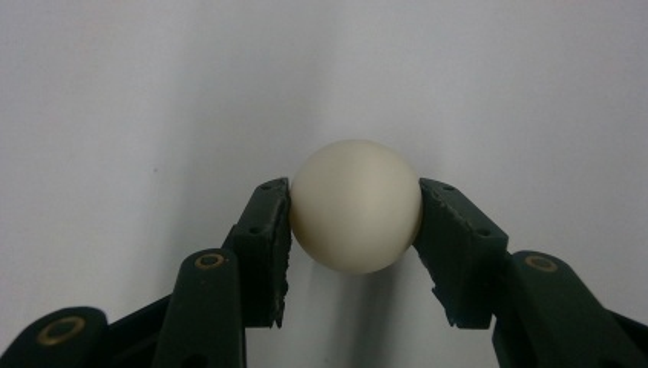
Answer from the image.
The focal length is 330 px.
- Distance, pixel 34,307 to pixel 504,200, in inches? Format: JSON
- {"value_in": 8.2}
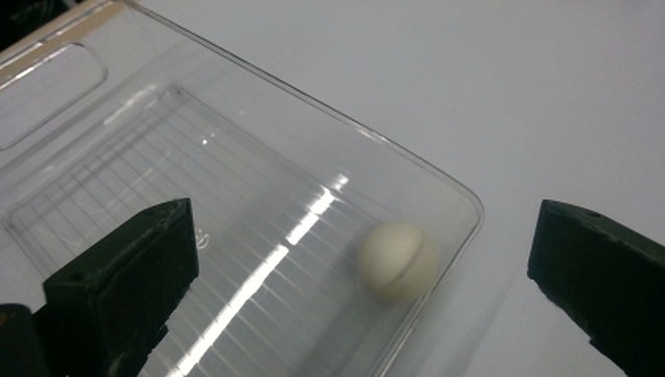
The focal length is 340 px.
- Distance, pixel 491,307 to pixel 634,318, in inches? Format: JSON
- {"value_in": 5.2}
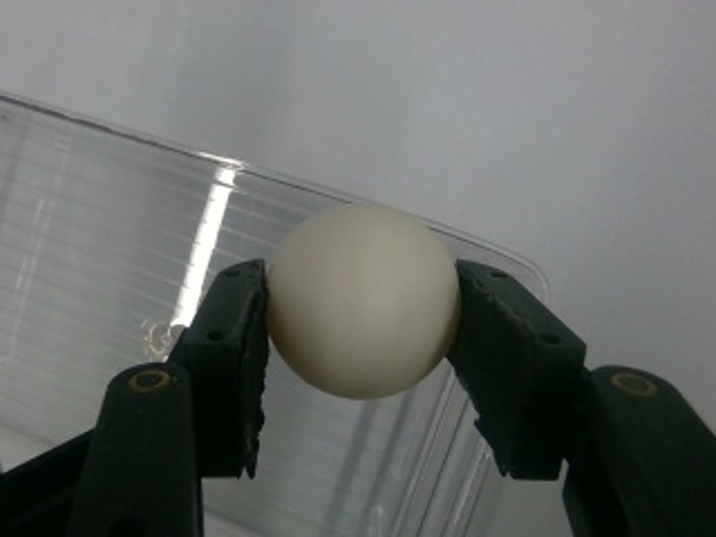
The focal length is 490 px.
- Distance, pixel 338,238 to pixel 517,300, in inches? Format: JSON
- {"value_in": 1.2}
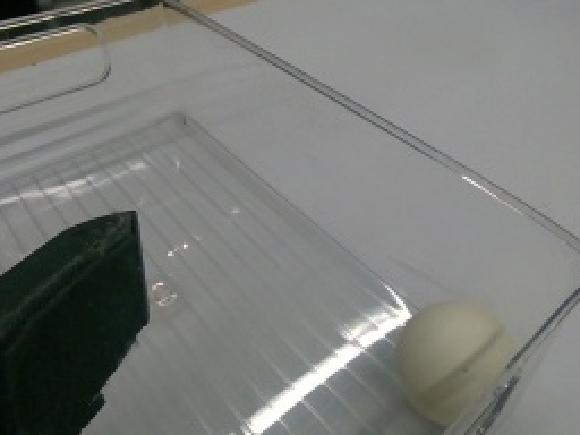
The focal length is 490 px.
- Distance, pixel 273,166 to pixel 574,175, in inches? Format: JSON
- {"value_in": 7.0}
